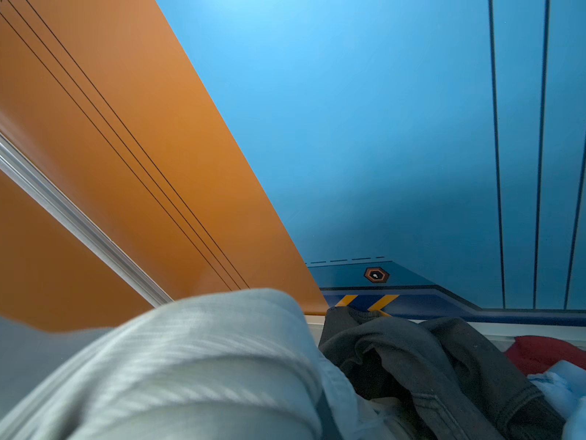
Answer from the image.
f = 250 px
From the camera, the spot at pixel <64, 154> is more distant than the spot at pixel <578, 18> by 33.8 cm.
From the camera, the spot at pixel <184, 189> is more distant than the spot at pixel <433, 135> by 19.9 cm.
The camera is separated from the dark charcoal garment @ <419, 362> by 24.2 cm.
